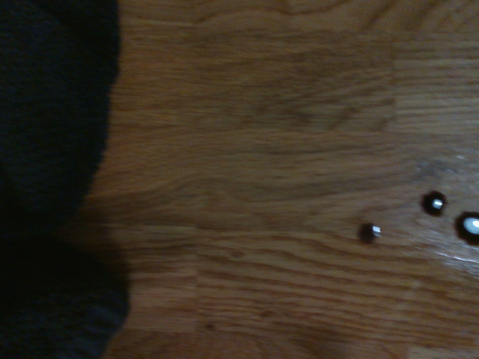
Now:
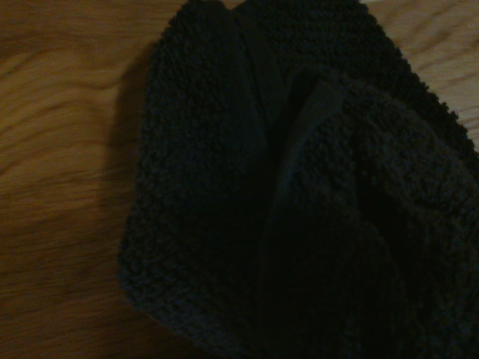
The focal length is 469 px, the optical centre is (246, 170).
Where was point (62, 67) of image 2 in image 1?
out of view
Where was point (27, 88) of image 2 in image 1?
out of view
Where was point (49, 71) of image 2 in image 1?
out of view
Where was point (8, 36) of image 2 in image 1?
out of view
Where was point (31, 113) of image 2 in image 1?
out of view
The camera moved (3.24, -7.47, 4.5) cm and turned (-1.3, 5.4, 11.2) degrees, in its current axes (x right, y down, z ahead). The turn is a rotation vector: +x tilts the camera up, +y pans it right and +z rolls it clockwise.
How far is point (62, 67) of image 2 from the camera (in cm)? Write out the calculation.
In image 1: out of view, so can't triangulate
Estimated depth ≈ 19.4 cm
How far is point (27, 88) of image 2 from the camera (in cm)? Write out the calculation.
In image 1: out of view, so can't triangulate
Estimated depth ≈ 19.3 cm
